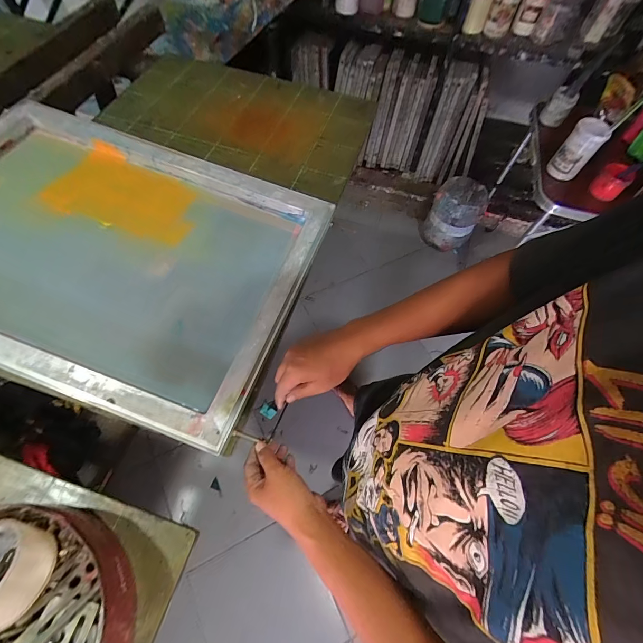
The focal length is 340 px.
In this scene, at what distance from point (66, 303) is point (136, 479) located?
802 millimetres

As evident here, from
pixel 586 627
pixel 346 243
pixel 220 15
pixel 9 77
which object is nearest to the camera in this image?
pixel 586 627

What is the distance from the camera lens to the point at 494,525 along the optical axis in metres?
0.238

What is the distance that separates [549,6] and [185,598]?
2.291 metres

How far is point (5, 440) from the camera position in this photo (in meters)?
0.923

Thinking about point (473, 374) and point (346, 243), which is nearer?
point (473, 374)

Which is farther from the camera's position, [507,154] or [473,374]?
[507,154]

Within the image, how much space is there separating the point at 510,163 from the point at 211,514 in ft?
6.042

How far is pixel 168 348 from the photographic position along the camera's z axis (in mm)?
550

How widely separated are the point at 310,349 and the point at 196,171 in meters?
0.457

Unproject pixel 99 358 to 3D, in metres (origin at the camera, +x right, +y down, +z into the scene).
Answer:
(-0.372, 0.062, 0.574)

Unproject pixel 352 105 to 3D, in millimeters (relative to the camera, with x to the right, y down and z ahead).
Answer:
(73, -504, 802)

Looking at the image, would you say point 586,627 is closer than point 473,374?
Yes

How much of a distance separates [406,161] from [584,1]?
33.98 inches

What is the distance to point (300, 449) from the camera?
1.293m

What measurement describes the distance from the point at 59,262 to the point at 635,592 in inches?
30.09

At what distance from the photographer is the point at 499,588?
22.2cm

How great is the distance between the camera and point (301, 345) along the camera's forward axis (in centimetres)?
44.3

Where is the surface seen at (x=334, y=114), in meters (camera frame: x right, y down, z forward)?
(0.030, -0.479, 0.793)

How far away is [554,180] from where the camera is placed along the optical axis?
1.086 metres

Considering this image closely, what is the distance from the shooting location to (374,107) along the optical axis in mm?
819

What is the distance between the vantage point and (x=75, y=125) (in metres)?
0.671

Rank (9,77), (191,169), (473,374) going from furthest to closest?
(9,77), (191,169), (473,374)
